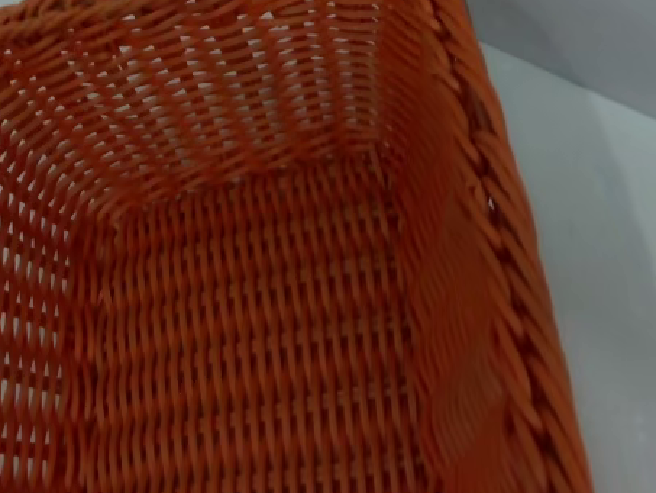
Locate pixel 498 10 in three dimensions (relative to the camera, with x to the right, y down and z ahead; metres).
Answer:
(0.067, -0.093, 0.346)

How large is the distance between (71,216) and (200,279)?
0.063m

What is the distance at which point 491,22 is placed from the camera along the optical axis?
357 mm

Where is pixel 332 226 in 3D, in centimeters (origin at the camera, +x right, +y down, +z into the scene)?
(0.2, -0.8, 34.3)

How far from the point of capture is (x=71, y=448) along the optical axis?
32.6 centimetres

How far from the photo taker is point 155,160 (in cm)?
35.7

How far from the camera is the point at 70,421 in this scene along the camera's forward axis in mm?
332

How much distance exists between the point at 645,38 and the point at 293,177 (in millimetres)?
142

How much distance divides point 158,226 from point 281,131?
6.8cm

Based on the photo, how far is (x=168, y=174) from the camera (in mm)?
364

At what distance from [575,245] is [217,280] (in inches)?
5.38

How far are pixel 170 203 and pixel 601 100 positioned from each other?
0.591ft

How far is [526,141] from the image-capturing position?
0.346 meters

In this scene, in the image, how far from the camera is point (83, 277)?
0.360 metres

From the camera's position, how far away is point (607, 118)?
0.338 meters

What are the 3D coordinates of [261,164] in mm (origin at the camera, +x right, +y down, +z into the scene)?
(-28, -34, 361)

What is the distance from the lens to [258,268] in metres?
0.344
